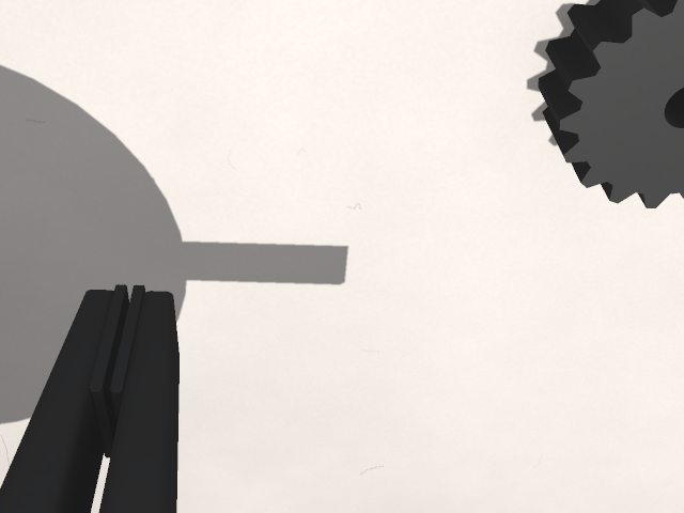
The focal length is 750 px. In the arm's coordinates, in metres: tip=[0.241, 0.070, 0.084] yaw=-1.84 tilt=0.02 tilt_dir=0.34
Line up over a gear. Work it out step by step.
Gear: pixel (632, 94)
Going straight down, the gripper lands at: (163, 201)
Error right in the picture ≈ 0.083 m
Error up in the picture ≈ 0.036 m
Picture right, in the arm's axes = (cos(yaw), sin(yaw)) = (cos(-1.84), sin(-1.84)) = (-0.266, -0.964)
Picture up, in the arm's axes = (-sin(yaw), cos(yaw)) = (0.964, -0.266)
Move = error right × picture right + error up × picture up = 0.083 × (-0.266, -0.964) + 0.036 × (0.964, -0.266) = (0.013, -0.090) m
Goal = tip + move = (0.241, 0.070) + (0.013, -0.090) = (0.254, -0.020) m
Length of the move = √(0.013² + (-0.090)²) = 0.091 m
Lined up before the move (within 0.02 m)? 0.091 ≥ 0.02, so no
